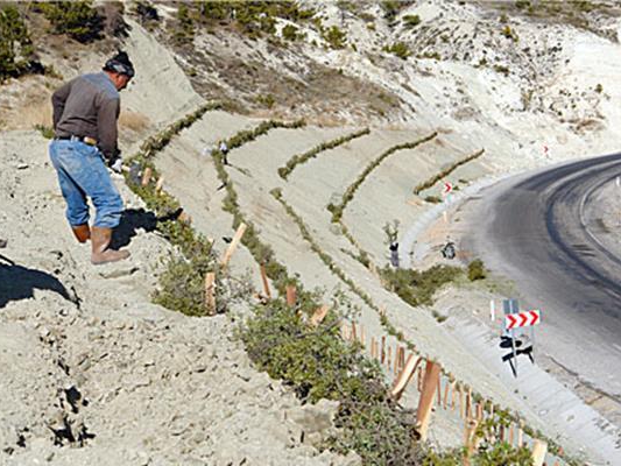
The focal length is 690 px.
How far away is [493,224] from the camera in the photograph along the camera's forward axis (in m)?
36.2

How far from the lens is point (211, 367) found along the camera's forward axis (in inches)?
256

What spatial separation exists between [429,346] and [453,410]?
199 inches

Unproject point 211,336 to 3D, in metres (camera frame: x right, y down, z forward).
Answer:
(-1.02, 1.07, 7.15)

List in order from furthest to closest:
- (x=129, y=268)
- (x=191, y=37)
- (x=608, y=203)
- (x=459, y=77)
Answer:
1. (x=459, y=77)
2. (x=191, y=37)
3. (x=608, y=203)
4. (x=129, y=268)

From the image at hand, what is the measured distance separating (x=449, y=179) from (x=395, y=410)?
42.0 metres

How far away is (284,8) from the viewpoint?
74031mm

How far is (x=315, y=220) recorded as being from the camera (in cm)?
2805

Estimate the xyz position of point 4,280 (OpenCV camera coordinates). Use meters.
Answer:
(-3.07, 0.47, 6.91)

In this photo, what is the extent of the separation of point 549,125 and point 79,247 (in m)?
61.7

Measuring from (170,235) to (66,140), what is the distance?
2873mm

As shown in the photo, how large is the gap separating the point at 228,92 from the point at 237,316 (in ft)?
125

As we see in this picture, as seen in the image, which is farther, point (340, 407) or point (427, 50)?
point (427, 50)

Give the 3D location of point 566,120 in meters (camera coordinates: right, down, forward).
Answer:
(24.29, -10.66, 66.04)

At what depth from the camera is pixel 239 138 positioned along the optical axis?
34.0m

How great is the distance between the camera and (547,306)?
76.0 feet

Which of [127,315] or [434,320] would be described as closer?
[127,315]

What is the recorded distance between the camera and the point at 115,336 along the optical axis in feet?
21.1

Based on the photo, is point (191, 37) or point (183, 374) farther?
point (191, 37)

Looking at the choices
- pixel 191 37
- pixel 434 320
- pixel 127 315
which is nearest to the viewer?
pixel 127 315

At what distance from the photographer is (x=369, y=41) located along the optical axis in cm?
7554

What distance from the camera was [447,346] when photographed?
61.2 ft

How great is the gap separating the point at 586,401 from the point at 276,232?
10.2 meters
